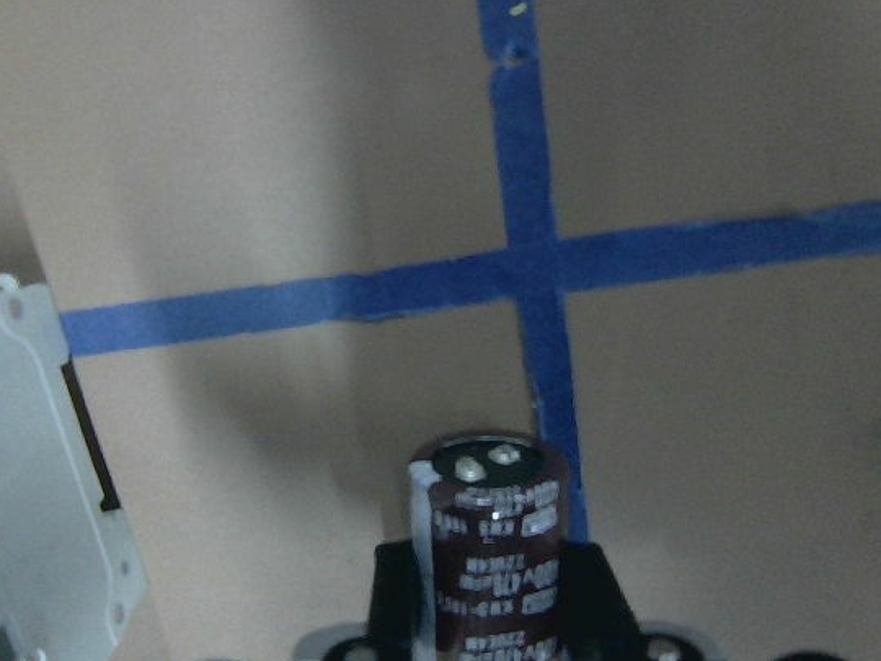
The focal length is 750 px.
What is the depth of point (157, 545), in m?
0.172
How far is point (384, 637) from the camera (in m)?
0.120
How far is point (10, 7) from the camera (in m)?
0.142
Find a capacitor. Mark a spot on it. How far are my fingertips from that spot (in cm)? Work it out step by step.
Where the fingertips would meet: pixel (487, 590), depth ≈ 16.0 cm
Capacitor: pixel (486, 492), depth ≈ 13.4 cm
Forward = object depth - fingertip depth = 13.4 - 16.0 = -2.6 cm
Right of the fingertips ≈ -0.2 cm
Down from the fingertips ≈ -2.7 cm
Straight-line distance = √(forward² + right² + down²) = √((-2.6)² + (-0.2)² + (-2.7)²) = 3.8 cm
